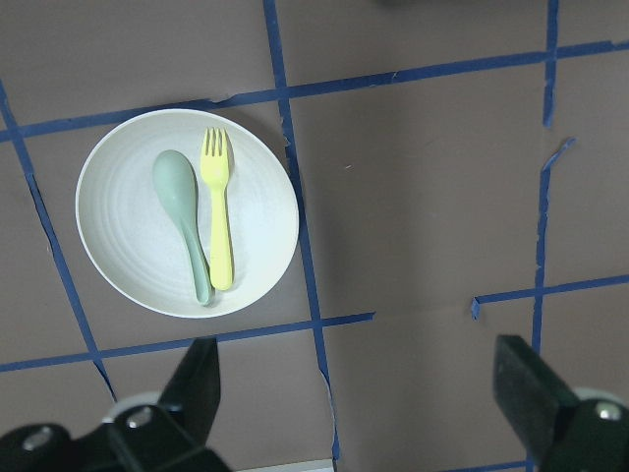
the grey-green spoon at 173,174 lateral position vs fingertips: Left: 5.9 in.
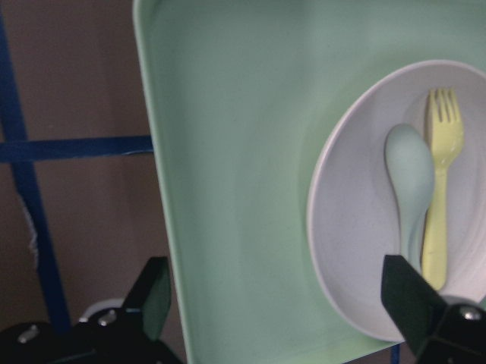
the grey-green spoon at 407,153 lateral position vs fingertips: Right: 3.6 in.
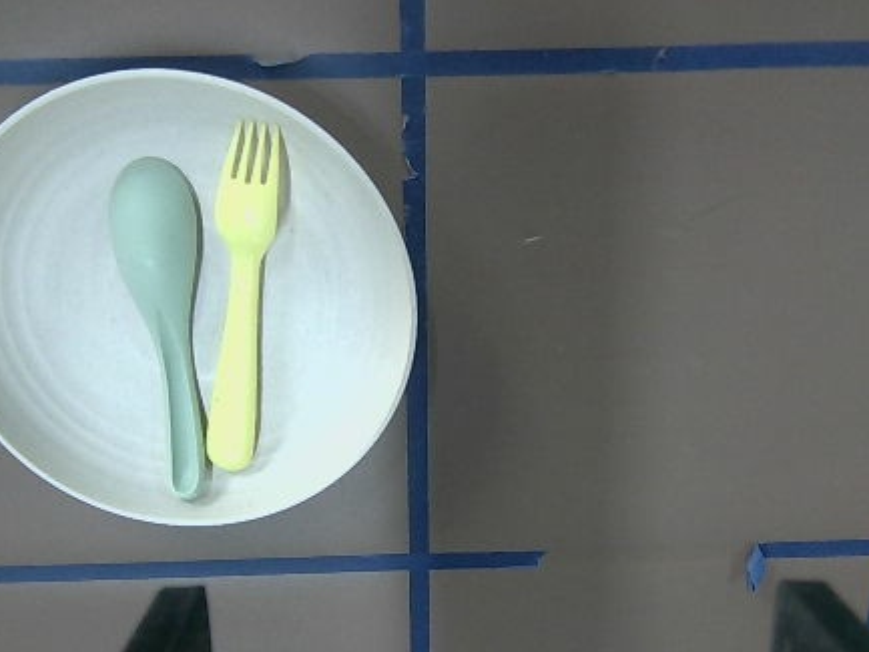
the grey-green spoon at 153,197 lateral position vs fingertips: Left: 5.0 in.
